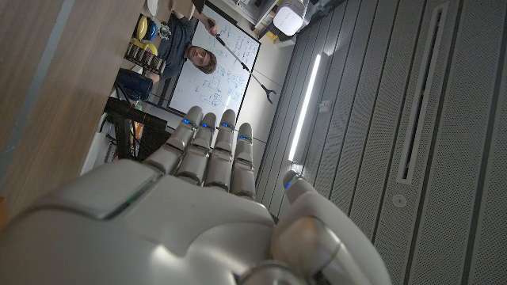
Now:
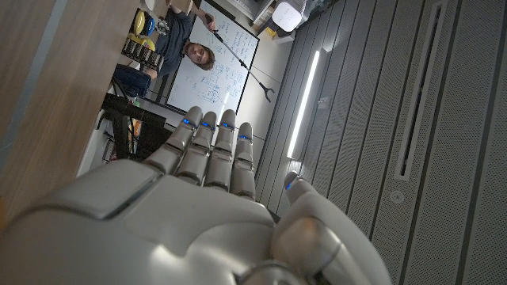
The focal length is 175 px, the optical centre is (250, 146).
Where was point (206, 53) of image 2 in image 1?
[207, 55]
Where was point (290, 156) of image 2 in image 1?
[291, 159]
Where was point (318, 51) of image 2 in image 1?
[319, 55]
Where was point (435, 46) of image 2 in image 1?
[436, 49]
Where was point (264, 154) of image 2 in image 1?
[265, 157]
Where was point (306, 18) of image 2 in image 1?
[307, 22]
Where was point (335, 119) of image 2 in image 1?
[337, 123]
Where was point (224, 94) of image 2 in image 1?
[226, 97]
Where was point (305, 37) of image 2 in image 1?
[306, 41]
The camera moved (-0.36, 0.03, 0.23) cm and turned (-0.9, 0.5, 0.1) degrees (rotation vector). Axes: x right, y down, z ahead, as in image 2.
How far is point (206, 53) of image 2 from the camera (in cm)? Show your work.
In image 1: (207, 55)
Lens distortion: small, but non-square pixels can throw off triangulation
Estimated depth: about 163.4 cm
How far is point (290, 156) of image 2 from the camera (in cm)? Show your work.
In image 1: (291, 159)
Lens distortion: small
With the camera's turn undone = (291, 159) rotated by (0.9, -0.5, -0.1) degrees = (289, 156)
Parallax in x = 289 - 290 = -1 px, too small to triangulate
Estimated depth: about 188.3 cm
